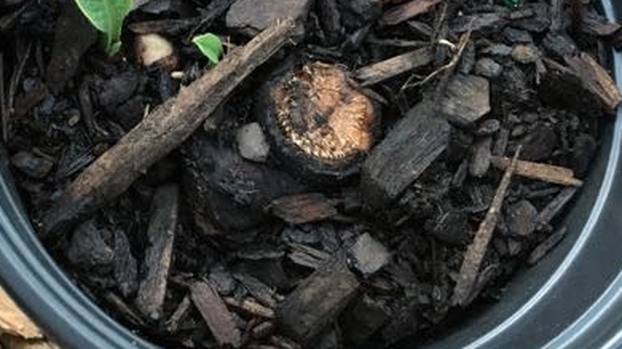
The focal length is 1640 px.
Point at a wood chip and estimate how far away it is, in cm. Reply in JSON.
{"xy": [480, 243], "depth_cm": 42.5}
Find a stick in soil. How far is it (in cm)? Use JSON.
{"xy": [160, 133], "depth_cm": 41.6}
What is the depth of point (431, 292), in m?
0.424
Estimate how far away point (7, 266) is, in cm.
38.0
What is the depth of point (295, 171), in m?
0.422
